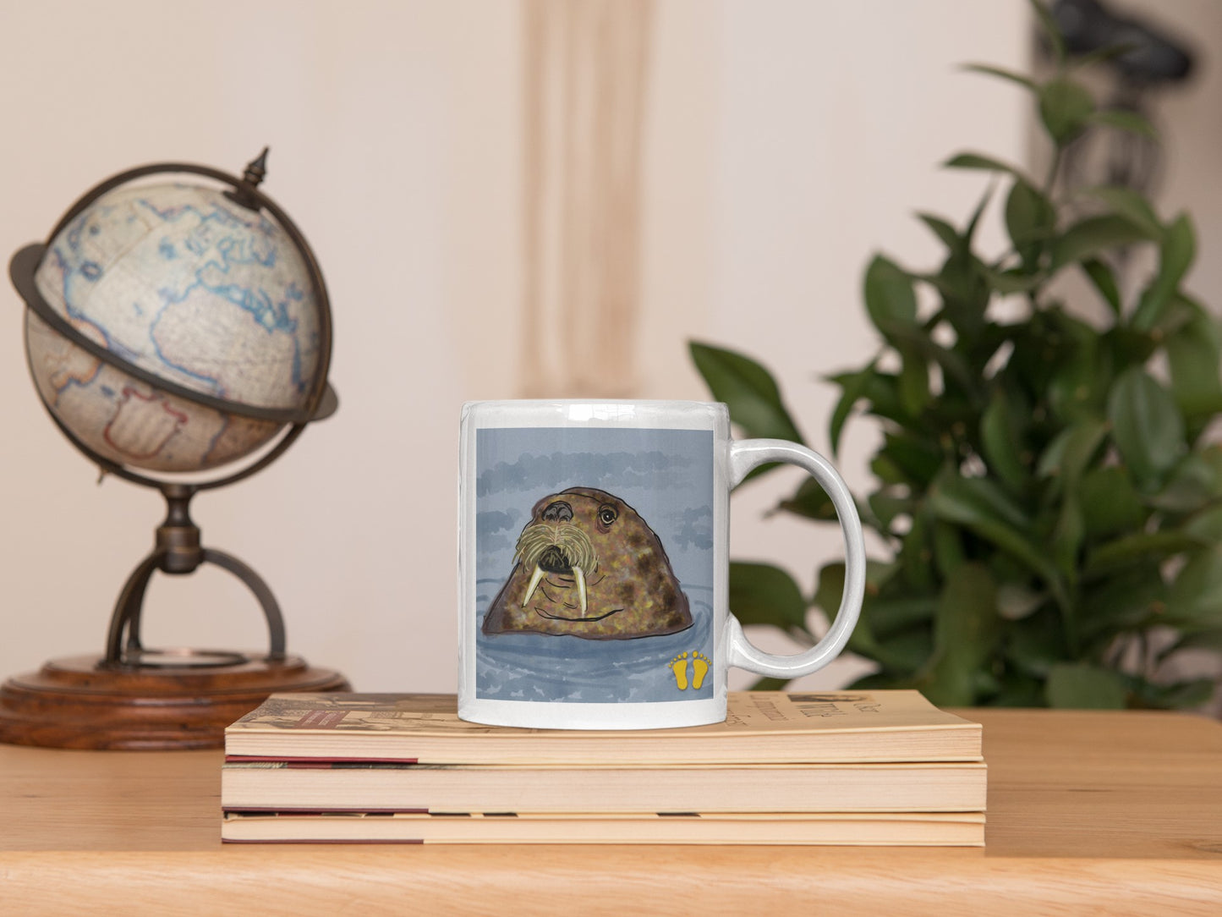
- With the gripper opened to 8 cm, will the globe sphere fit between the fingers? Reply YES or NO.
- NO
- Actual length of the mug rim, please. No need to be exact.
- 8 cm
- How wide is the white ceramic mug from the gripper's point of view? No need to be exact.
- 12 cm
- Report the longest visible dimension of the stack of book. No need to be exact.
- 22 cm
- whats closer to the camera the globe sphere or the white ceramic mug
- the white ceramic mug
